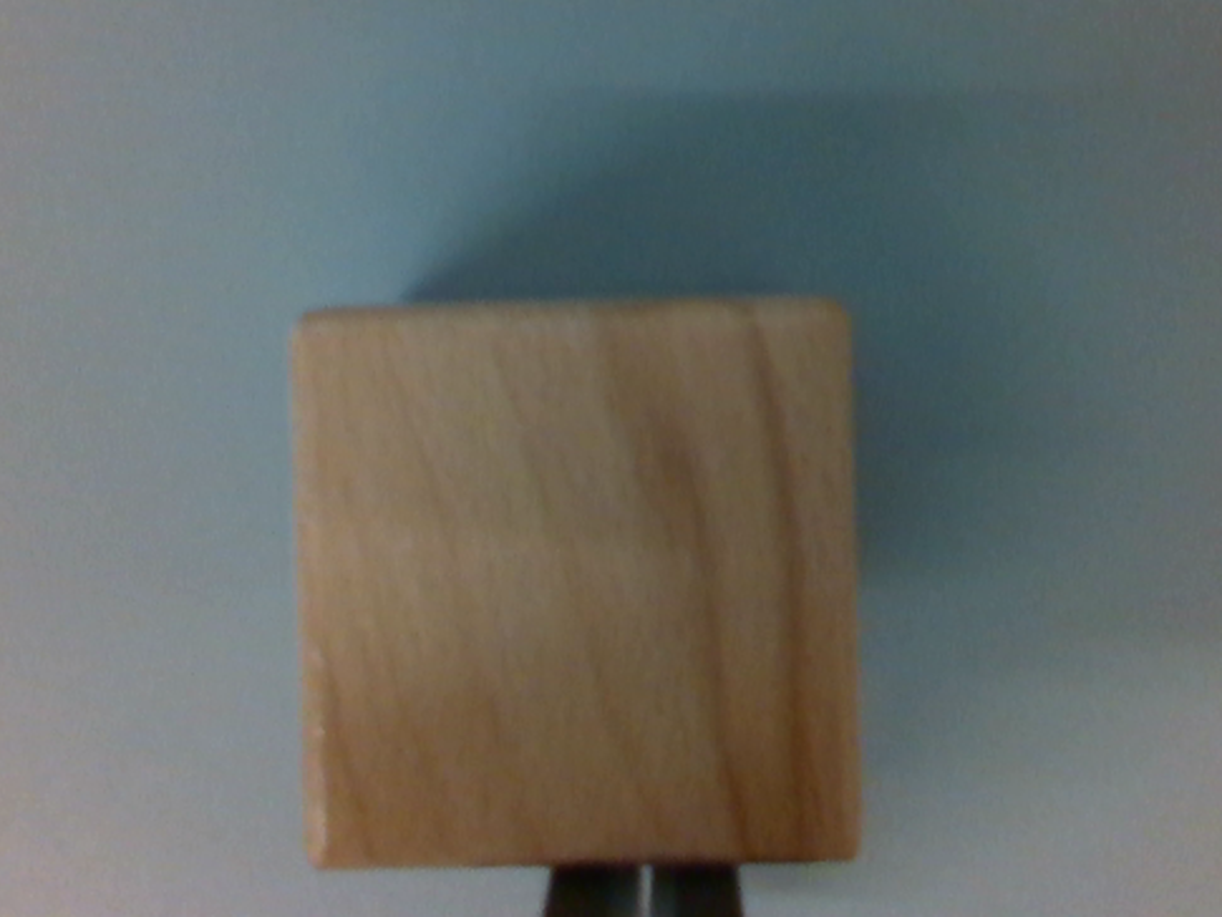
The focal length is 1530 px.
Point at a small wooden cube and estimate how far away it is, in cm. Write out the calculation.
Pixel: (580, 552)
Endpoints: (570, 305), (582, 862)
Size in pixels = sqrt((582 - 570)^2 + (862 - 305)^2) = 557 px
Real size: about 4.2 cm
Distance = focal length * real size / size in pixels = 1530 * 4.2 / 557 = 11.5 cm
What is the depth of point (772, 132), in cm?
16.2
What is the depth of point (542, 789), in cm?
11.7
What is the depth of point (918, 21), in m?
0.162
